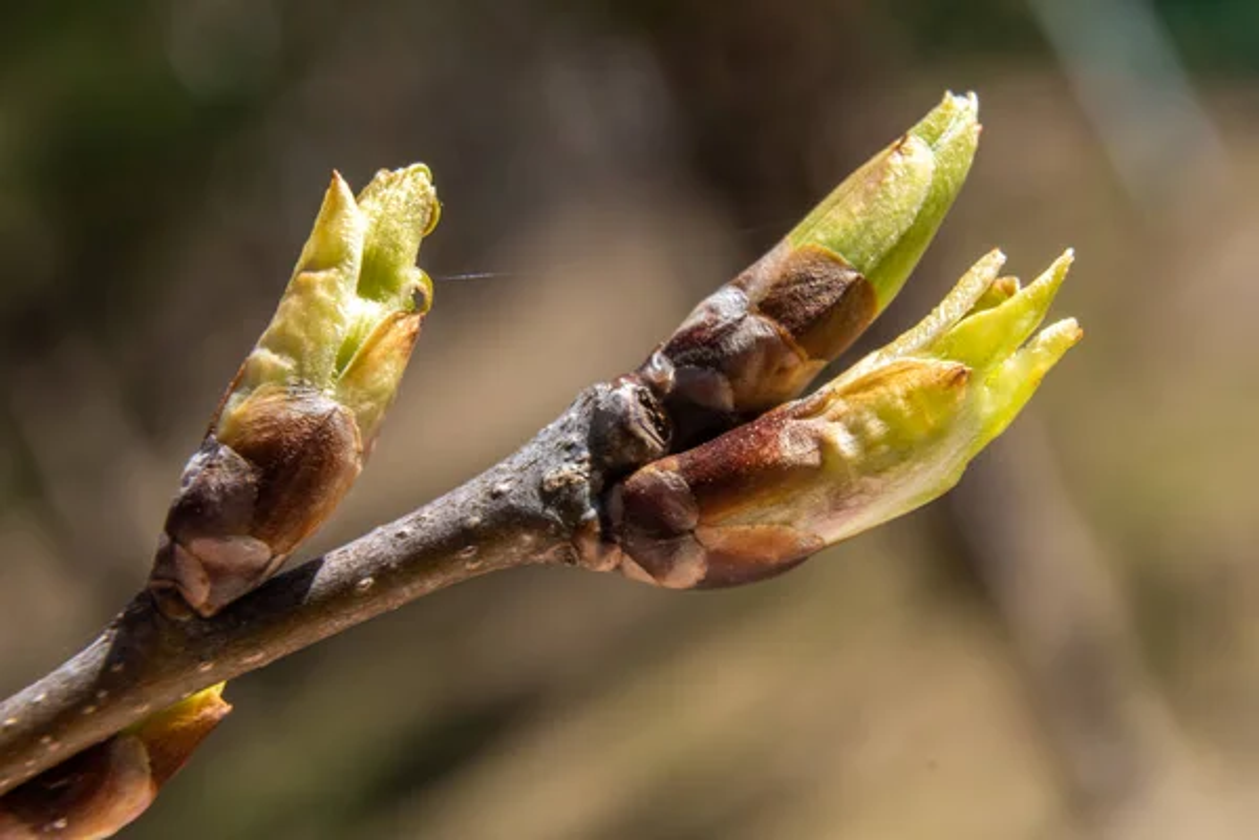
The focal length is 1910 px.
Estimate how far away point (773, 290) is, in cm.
6.0
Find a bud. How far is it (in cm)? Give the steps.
Pixel: (848, 442)
Endpoints: (626, 572), (1071, 320)
Apparent span = sqrt((1071 - 626)**2 + (572 - 320)**2) = 511 px
Real span ~ 1.6 cm
Distance = focal length * real span / apparent span = 1910 * 1.6 / 511 = 6.0 cm
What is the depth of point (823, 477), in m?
0.058
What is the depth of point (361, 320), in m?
0.059
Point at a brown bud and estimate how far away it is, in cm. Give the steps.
Pixel: (305, 397)
Endpoints: (183, 616), (422, 166)
Apparent span = sqrt((422 - 183)**2 + (616 - 166)**2) = 510 px
Real span ~ 1.5 cm
Distance = focal length * real span / apparent span = 1910 * 1.5 / 510 = 5.6 cm
